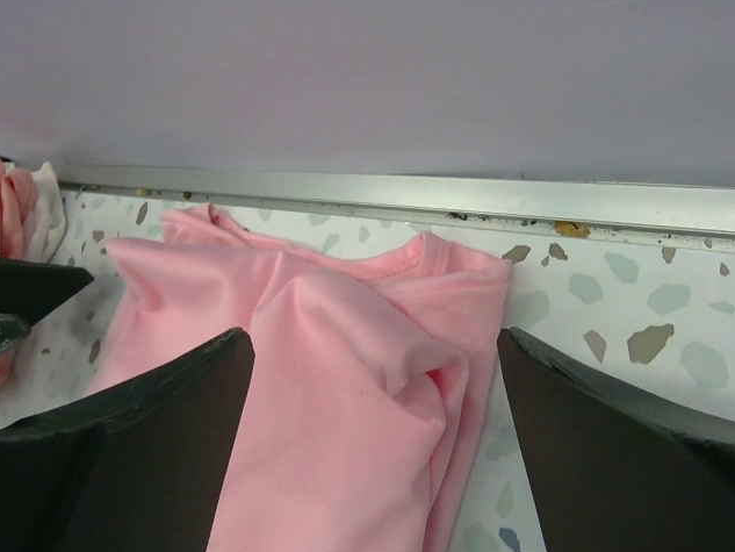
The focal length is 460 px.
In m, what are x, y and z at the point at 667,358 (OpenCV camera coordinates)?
(0.120, 0.033, 0.178)

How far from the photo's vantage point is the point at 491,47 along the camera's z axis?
0.16m

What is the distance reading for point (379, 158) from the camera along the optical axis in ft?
0.90

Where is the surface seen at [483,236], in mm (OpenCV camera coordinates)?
(59, -20, 230)

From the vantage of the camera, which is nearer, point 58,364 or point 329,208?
point 329,208

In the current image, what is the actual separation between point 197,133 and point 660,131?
264 millimetres

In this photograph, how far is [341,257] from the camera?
272 mm

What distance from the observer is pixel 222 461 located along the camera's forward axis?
123 millimetres

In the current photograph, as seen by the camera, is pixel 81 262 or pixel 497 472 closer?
pixel 497 472

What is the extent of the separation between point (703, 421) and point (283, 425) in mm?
183

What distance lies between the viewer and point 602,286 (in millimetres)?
196

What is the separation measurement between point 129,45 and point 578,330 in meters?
0.24

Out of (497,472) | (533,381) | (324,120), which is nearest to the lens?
(533,381)

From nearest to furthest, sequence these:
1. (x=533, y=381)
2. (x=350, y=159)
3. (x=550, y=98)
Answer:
(x=533, y=381) < (x=550, y=98) < (x=350, y=159)

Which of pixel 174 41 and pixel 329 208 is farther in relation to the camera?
pixel 329 208

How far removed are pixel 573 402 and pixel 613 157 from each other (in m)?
0.15

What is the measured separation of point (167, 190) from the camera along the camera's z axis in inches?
15.36

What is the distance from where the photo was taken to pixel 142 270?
0.905ft

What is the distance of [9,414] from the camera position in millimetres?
411

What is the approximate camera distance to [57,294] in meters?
0.35

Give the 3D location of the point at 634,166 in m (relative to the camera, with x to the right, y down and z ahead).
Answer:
(0.123, -0.050, 0.207)

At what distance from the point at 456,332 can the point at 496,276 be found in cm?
3.1
